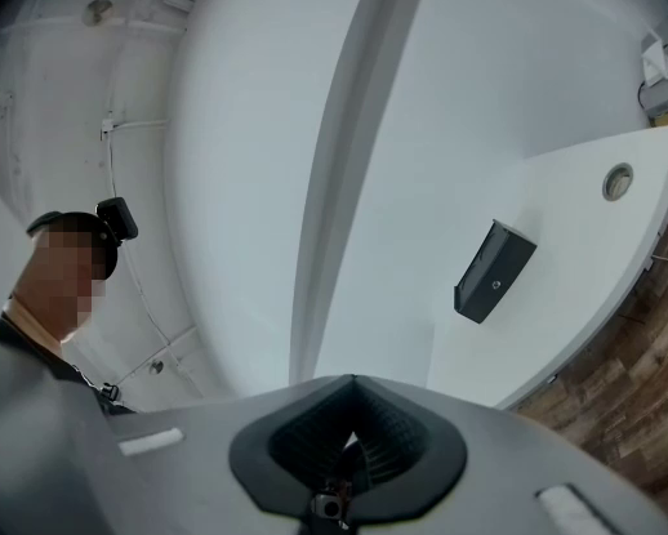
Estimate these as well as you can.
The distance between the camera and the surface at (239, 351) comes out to 64.2 in.
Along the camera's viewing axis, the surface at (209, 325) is 70.2 in out.
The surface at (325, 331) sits 46.3 in from the camera.
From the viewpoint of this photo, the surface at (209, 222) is 46.9 in away.
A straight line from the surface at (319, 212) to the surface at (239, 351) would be 59.1 in long.
